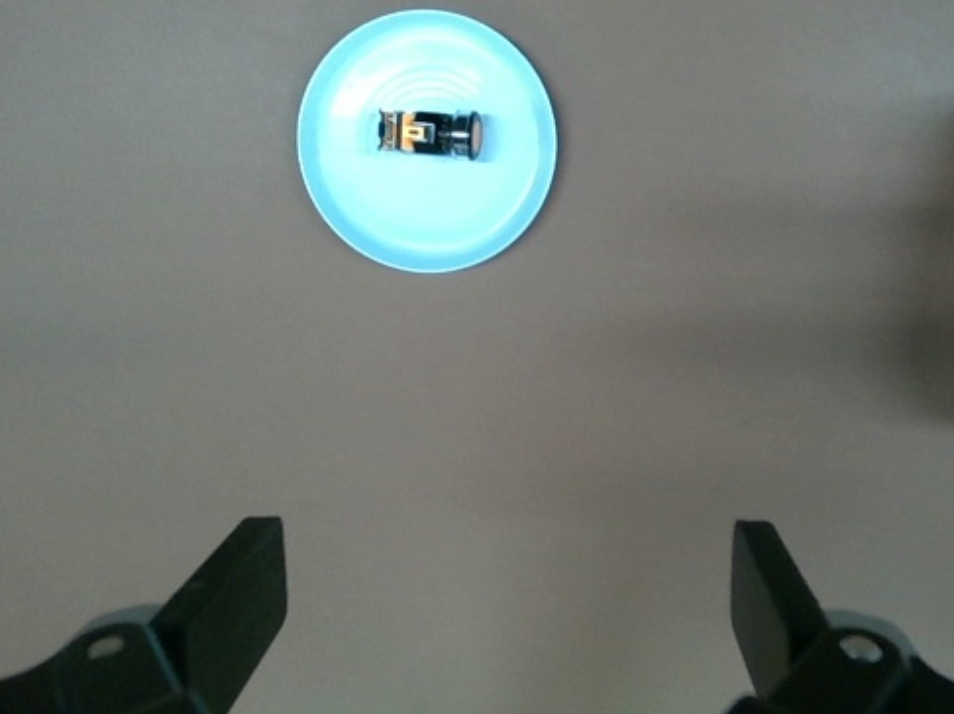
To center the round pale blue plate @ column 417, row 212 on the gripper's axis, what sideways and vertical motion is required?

Left by 3.7 in, then up by 2.9 in.

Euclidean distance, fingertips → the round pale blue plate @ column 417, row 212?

About 16.8 in.

